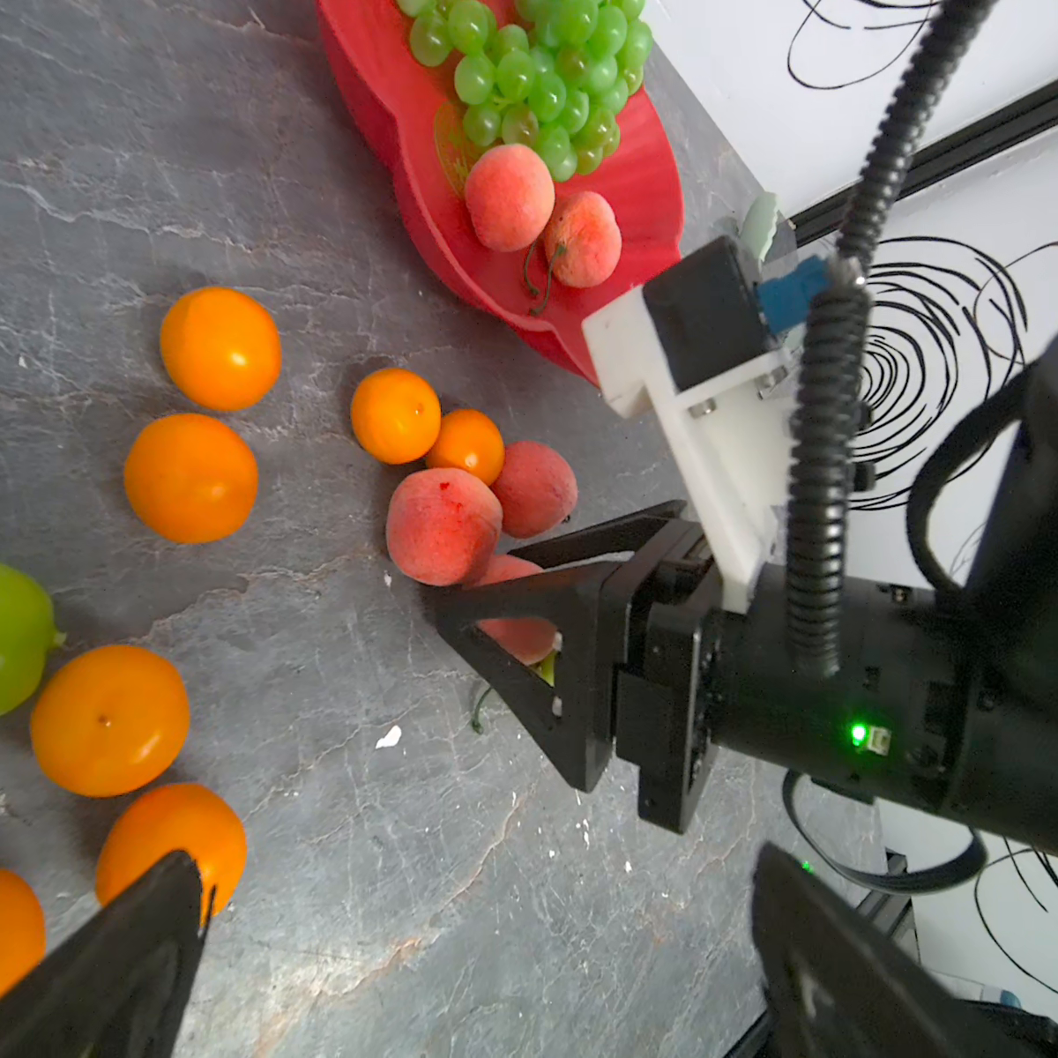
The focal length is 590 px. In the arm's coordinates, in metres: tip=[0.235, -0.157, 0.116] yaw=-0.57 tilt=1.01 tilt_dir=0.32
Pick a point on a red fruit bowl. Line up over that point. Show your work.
Red fruit bowl: at (370, 100)
Spot straight below the gripper: (242, 804)
Error right in the image ≈ 0.011 m
Error up in the image ≈ 0.203 m
Image right, in the arm's axes = (cos(yaw), sin(yaw)) = (cos(-0.57), sin(-0.57)) = (0.842, -0.540)
Image up, in the arm's axes = (-sin(yaw), cos(yaw)) = (0.540, 0.842)
Move = error right × image right + error up × image up = 0.011 × (0.842, -0.540) + 0.203 × (0.540, 0.842) = (0.119, 0.165) m
Target = tip + move = (0.235, -0.157) + (0.119, 0.165) = (0.354, 0.008) m
Distance to move = √(0.119² + 0.165²) = 0.203 m
Lined up before the move (within 0.02 m)? 0.203 ≥ 0.02, so no
